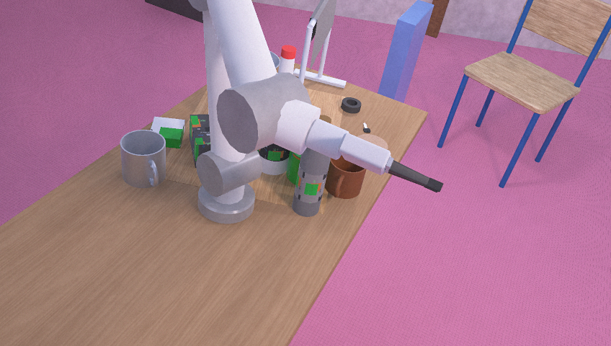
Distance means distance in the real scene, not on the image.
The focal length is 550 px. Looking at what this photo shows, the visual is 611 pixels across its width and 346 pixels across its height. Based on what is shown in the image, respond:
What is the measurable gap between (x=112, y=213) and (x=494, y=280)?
161.8 cm

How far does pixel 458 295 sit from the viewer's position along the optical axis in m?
2.09

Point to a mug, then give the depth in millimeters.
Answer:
(143, 165), 1121 millimeters

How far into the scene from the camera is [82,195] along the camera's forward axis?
1.11 m

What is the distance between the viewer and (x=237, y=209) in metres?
1.10

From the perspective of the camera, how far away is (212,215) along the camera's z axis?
1.10 m

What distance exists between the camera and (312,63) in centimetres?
128.0

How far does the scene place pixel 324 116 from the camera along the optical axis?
105.6 centimetres

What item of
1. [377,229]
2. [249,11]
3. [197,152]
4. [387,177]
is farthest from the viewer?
[377,229]

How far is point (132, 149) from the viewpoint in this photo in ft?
3.90

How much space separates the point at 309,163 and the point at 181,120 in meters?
0.41

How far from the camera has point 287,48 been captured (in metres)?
1.10

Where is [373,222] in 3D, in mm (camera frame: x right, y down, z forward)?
(291, 211, 2338)

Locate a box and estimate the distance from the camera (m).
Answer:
(169, 130), 1.285 m

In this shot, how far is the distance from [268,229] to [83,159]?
1533 mm

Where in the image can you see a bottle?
(310, 180)

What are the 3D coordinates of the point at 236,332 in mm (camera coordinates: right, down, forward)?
(-116, 269, 921)

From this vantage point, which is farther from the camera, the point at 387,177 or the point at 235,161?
the point at 387,177

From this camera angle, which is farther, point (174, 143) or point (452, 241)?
point (452, 241)

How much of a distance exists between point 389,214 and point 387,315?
548mm
